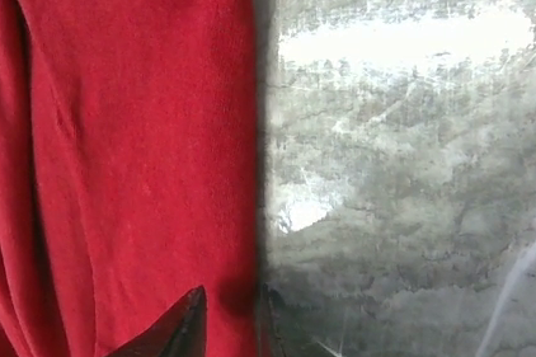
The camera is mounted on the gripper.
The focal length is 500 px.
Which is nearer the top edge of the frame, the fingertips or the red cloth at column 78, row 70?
the red cloth at column 78, row 70
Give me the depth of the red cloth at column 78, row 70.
157 mm
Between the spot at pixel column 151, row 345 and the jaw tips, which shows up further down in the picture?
the spot at pixel column 151, row 345
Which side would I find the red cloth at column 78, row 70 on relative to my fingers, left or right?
left
